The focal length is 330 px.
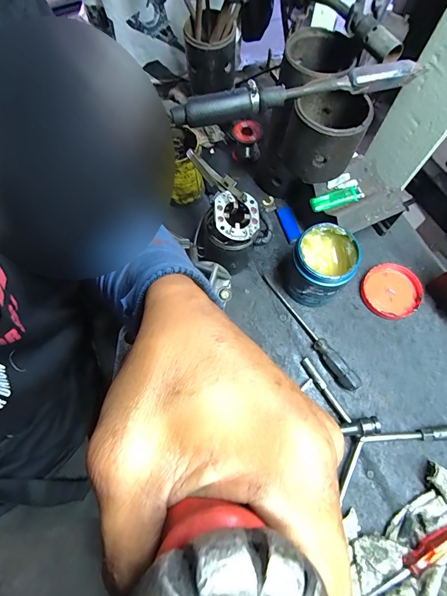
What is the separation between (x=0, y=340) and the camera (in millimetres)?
259

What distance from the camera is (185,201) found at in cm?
58.8

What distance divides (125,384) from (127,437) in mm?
21

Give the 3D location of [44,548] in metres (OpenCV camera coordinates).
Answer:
(-0.572, 0.804, 1.051)

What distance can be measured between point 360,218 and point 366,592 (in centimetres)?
47.8

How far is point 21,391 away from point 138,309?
0.654ft

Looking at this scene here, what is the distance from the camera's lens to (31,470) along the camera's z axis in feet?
1.461

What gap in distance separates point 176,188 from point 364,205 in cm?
30.1

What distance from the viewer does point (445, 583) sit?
0.374 meters

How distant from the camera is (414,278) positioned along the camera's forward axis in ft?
1.751

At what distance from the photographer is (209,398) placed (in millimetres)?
108

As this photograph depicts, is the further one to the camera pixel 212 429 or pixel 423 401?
pixel 423 401

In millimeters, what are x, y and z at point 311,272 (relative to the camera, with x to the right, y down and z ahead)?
(118, -34, 441)

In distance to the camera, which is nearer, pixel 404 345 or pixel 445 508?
pixel 445 508

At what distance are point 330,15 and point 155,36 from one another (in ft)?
1.078

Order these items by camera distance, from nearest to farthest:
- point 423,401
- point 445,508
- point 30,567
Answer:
1. point 445,508
2. point 423,401
3. point 30,567

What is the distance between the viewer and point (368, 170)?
51.9cm

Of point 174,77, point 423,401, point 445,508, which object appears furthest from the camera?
point 174,77

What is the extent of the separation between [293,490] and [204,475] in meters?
0.027

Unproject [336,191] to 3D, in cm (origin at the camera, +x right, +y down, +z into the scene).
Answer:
(17.4, -16.3, 50.4)

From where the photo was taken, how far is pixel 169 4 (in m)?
0.584

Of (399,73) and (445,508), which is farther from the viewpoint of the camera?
(445,508)

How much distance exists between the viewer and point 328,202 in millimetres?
502
